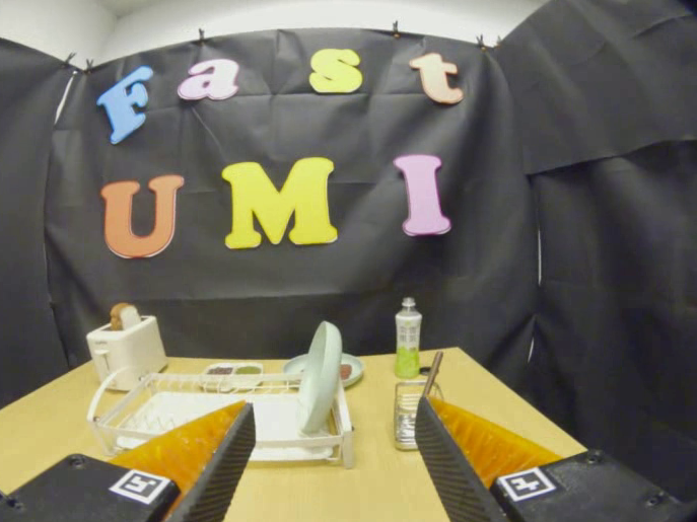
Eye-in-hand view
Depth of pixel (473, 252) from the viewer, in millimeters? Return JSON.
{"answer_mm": 1022}
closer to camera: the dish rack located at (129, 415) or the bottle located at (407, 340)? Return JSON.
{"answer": "dish rack"}
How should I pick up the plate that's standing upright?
Grip it gently by its rim and lift it straight up so it clears the rack.
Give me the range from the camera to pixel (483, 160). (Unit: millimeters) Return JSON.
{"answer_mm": 1024}
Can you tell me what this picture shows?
A two-fingered gripper faces a light wooden table holding a toaster, a dish rack, plates, a bottle and a utensil holder, with colorful letters on a black backdrop behind.
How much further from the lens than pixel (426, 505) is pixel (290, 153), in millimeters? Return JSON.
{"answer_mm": 704}
